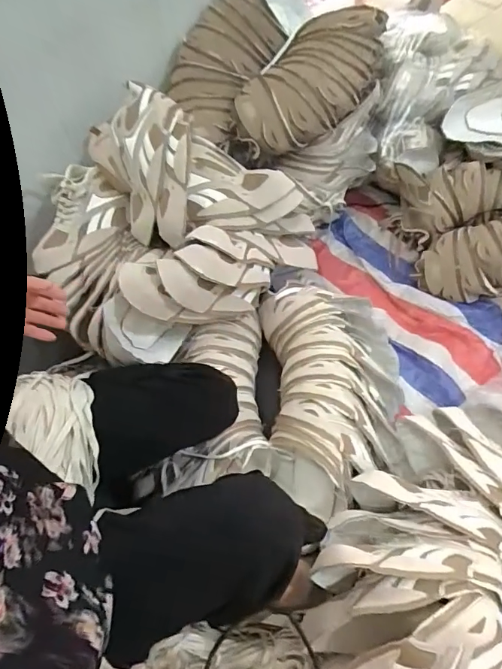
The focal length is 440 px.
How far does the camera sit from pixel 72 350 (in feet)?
2.795

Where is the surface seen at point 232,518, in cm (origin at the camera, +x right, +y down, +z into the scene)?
(-1.7, 17.1, 40.6)

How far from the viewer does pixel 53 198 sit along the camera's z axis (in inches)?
33.31

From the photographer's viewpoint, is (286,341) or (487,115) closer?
(286,341)

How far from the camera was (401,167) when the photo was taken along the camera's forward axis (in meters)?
0.939

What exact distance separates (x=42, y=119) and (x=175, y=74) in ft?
1.124

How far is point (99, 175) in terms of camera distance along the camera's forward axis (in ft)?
2.593

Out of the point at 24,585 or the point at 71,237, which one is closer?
the point at 24,585

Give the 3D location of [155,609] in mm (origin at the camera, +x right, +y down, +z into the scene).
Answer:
(-85, 245, 389)

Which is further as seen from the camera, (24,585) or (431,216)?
(431,216)

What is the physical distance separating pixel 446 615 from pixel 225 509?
1.060ft

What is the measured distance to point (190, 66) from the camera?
2.827 feet

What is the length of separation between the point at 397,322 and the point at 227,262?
0.422 meters

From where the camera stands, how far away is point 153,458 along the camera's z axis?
61.3 cm

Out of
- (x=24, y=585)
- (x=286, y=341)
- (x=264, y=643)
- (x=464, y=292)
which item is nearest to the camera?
(x=24, y=585)

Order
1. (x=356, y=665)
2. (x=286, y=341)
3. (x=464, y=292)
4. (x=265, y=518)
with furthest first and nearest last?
(x=464, y=292) → (x=286, y=341) → (x=356, y=665) → (x=265, y=518)

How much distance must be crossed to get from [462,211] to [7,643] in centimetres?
97.0

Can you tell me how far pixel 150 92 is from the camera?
72.7cm

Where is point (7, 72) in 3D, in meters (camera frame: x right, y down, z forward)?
(-0.533, -0.574, 0.959)

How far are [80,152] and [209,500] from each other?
896mm

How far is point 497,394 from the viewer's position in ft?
2.449

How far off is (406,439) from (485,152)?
643 mm

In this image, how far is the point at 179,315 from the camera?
703mm
